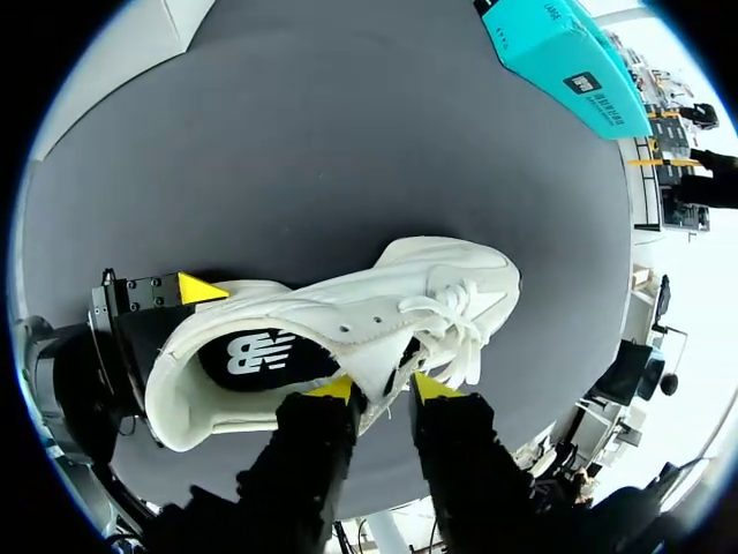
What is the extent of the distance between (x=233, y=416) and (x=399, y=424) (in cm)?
18.5

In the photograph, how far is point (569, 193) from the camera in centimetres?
28.2

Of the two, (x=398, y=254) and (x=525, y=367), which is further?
(x=525, y=367)

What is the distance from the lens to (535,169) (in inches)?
9.81

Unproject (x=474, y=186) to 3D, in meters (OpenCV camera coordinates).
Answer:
(0.090, -0.099, 0.222)

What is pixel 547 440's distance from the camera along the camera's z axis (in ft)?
6.49

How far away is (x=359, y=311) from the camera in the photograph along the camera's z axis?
0.372 feet

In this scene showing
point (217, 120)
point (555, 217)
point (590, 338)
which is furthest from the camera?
point (590, 338)

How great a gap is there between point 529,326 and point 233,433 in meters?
0.39

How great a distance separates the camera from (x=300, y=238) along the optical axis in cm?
17.9

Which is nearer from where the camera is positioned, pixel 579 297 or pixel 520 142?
pixel 520 142

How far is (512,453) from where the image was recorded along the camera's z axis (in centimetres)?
36.5

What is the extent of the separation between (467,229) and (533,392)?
1.026ft

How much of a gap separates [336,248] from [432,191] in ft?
0.34

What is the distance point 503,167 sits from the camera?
9.07 inches

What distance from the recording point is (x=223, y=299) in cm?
13.5

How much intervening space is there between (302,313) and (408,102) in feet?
0.69

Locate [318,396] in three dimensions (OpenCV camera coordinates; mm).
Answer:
(-27, 45, 87)

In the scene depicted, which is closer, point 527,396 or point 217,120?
point 217,120

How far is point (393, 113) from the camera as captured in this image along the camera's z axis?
0.18 m

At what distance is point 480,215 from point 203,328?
250 millimetres

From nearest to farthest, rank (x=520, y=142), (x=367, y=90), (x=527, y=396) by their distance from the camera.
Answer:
(x=367, y=90) < (x=520, y=142) < (x=527, y=396)

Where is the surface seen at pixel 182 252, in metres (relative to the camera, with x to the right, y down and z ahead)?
(-0.167, -0.026, 0.146)
